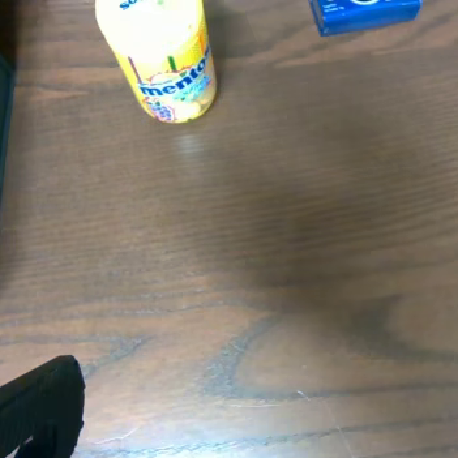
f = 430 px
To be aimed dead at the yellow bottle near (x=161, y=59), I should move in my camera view up.
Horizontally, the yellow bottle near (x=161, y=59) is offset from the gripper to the left.
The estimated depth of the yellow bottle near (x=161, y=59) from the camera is 9.1 inches.
